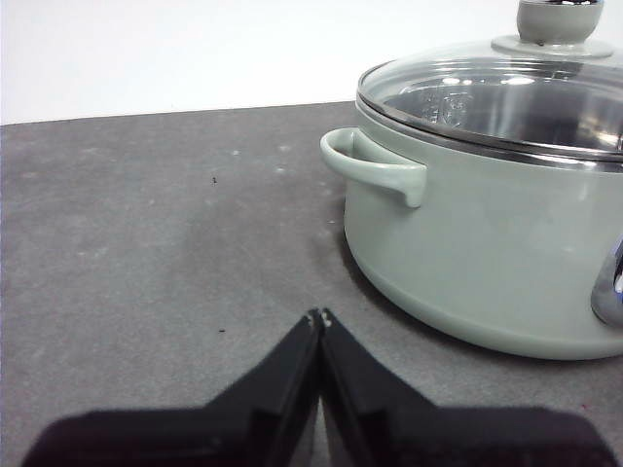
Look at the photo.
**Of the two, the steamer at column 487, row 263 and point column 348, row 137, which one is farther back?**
Point column 348, row 137

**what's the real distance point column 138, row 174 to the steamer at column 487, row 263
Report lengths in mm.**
Around 425mm

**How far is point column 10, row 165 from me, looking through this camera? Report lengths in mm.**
Around 545mm

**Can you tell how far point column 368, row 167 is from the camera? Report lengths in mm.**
Around 230mm

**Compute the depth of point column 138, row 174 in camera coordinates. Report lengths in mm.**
Around 521mm

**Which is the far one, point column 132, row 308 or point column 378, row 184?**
Point column 132, row 308

